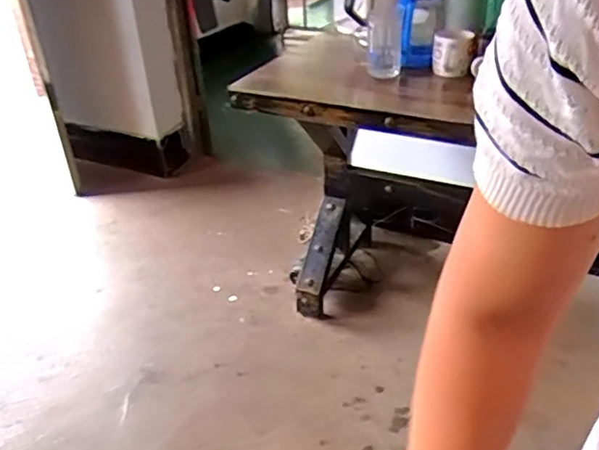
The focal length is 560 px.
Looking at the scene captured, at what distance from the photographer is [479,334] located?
0.388 metres

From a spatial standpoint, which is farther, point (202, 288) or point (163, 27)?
point (163, 27)

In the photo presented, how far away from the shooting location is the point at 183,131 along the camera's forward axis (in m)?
2.512

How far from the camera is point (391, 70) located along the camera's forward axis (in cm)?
134.5

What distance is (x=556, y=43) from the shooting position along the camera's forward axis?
25.1cm

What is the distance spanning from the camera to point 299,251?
211.3cm

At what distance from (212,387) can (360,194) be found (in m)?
0.909

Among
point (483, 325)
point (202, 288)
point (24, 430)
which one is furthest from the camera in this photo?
point (202, 288)

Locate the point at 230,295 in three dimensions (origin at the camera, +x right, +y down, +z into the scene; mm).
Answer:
(-228, 231, 1838)

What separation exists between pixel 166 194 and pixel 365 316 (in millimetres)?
1144

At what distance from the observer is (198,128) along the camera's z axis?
2.572m

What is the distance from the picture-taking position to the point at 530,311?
369 mm

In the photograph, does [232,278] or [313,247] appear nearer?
[313,247]

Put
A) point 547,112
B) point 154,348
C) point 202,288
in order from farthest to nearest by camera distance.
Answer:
point 202,288
point 154,348
point 547,112

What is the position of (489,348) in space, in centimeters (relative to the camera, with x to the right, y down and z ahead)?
(13.2, 8.5, 38.2)

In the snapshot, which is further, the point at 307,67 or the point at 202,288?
the point at 202,288

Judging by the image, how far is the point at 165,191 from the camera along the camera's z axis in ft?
8.043

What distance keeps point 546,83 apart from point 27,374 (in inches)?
64.78

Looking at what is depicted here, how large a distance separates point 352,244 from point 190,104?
1.061 metres

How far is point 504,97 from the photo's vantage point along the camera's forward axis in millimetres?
295

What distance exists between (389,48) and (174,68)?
1.260 meters

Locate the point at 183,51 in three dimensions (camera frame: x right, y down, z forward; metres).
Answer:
(-0.492, -0.739, 2.402)

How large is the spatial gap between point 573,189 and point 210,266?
1.725 meters
